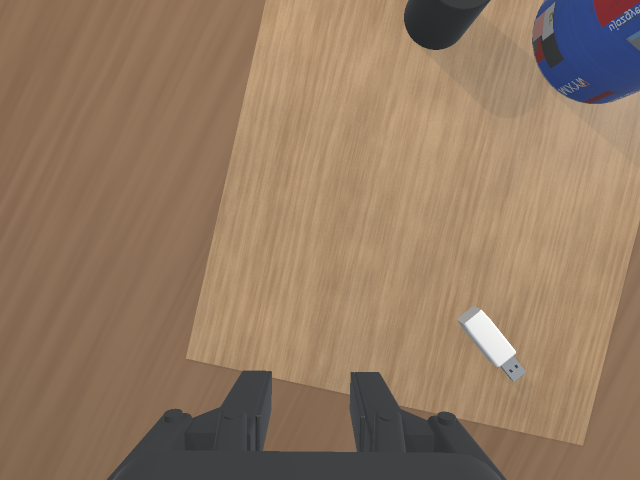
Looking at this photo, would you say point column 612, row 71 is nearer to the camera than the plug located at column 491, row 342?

Yep

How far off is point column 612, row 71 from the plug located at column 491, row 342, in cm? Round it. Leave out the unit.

13

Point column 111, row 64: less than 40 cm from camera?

Yep

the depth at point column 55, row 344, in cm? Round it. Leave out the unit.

22

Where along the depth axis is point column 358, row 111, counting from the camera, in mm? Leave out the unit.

220

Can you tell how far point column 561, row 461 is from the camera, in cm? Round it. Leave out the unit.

23

